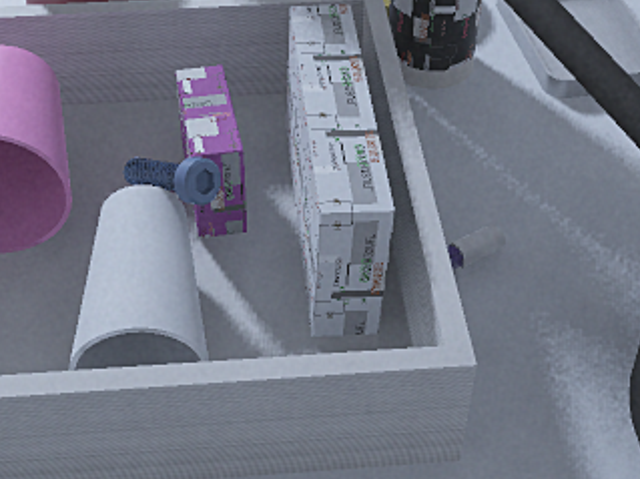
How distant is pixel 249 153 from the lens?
0.691 metres

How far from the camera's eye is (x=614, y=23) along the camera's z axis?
0.795 meters

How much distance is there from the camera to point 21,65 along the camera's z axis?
0.628 metres

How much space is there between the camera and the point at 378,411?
0.505m

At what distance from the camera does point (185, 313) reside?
52.7 cm

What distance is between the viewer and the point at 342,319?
57.9 cm

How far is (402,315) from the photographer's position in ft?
1.968

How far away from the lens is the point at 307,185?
0.577 metres

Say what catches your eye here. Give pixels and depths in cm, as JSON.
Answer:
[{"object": "box", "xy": [215, 147], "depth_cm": 59.7}, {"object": "bolt", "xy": [181, 179], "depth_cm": 56.7}]
